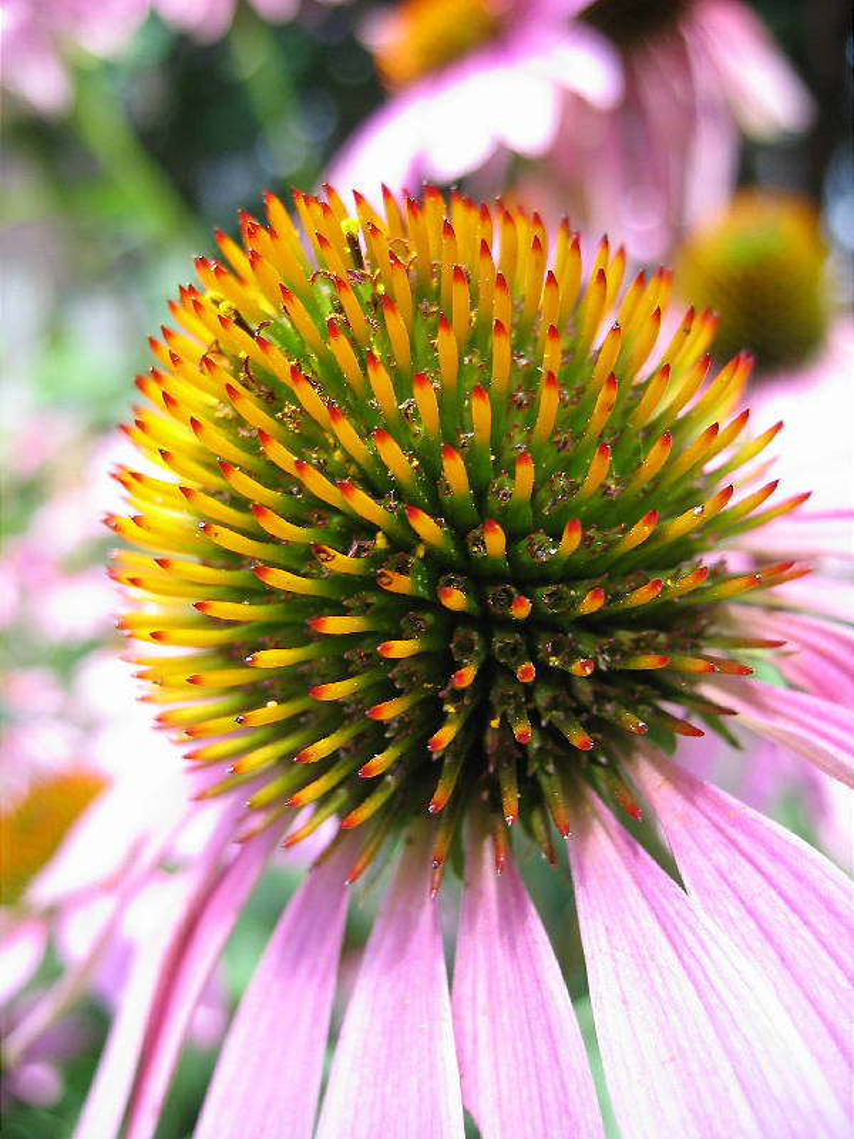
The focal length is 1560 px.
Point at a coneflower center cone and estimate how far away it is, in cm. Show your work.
Location: (434, 518)
Edge pixels: (360, 200), (503, 854)
Size in pixels = √((503 - 360)² + (854 - 200)²) = 669 px
Real size ≈ 3.5 cm
Distance from the camera = focal length · real size / size in pixels = 1560 · 3.5 / 669 = 8.2 cm
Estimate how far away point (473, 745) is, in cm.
8.1
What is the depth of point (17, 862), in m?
0.117
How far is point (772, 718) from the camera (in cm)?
8.0
